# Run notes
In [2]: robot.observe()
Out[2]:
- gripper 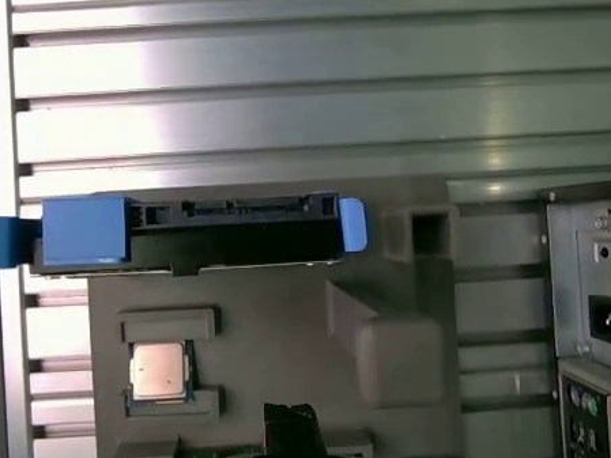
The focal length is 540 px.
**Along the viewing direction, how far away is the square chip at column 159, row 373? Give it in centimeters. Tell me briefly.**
Somewhere near 30.4 cm.

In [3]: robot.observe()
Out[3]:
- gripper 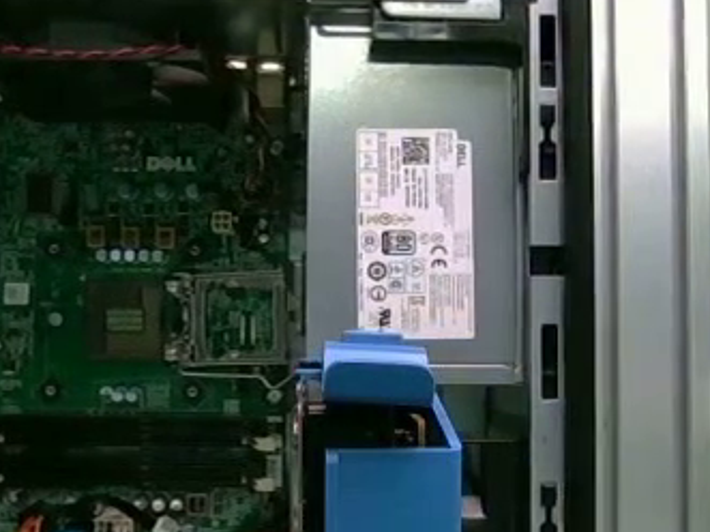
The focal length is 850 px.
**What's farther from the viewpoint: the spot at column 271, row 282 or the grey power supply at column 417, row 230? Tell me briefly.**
I'd go with the spot at column 271, row 282.

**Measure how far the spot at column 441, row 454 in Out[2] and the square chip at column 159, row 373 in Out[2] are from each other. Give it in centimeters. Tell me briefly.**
Roughly 17.4 cm in a straight line.

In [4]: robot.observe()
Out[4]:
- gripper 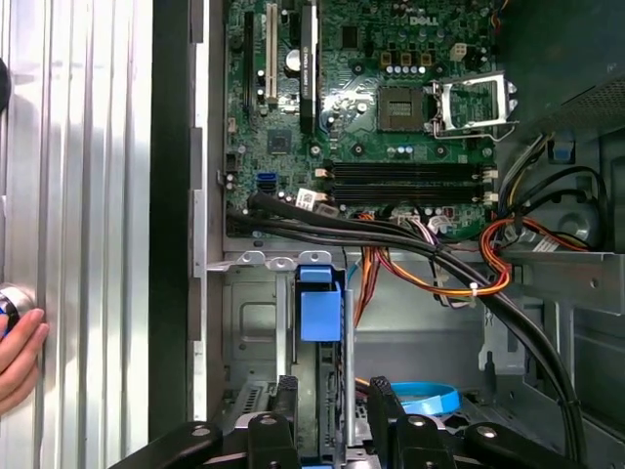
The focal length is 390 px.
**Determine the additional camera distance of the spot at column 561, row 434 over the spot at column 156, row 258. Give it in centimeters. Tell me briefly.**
Looks like 7.4 cm.

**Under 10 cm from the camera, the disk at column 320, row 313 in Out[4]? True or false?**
False

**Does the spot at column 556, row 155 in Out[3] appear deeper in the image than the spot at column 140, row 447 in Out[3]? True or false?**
False

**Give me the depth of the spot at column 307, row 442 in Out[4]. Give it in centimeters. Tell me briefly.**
Depth: 20.7 cm.

